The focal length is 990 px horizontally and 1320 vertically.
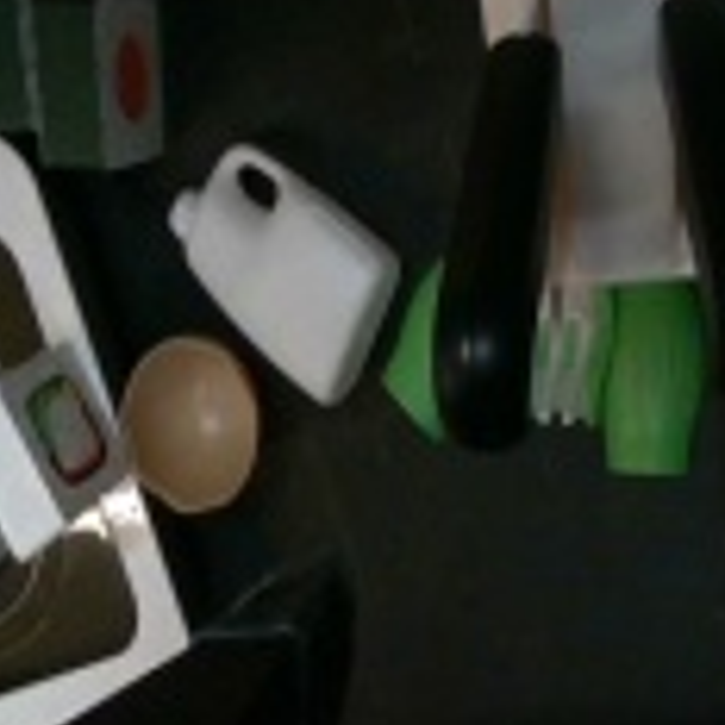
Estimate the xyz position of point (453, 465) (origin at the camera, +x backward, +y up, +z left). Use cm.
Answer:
(-31.6, -2.5, -3.0)

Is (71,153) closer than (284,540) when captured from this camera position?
Yes

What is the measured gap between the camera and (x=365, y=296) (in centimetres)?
28.4

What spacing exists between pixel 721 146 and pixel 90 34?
7.91 inches

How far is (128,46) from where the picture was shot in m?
0.294

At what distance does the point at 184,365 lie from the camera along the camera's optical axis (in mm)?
308

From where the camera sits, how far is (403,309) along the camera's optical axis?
1.014 feet

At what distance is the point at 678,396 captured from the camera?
0.281m

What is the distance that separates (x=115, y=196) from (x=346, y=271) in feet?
0.281

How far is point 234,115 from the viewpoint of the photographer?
31.2 centimetres

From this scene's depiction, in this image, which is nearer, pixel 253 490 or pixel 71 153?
pixel 71 153

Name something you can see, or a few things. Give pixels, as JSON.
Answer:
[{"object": "cleaver", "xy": [503, 228]}]

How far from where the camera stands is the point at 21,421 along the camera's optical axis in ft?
0.912

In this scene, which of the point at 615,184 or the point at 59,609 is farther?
the point at 59,609

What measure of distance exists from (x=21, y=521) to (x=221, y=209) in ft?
0.286

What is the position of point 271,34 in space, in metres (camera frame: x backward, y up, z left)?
(-0.305, 0.073, 0.026)

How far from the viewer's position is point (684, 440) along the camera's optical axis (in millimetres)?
285

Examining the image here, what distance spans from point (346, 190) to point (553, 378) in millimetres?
76
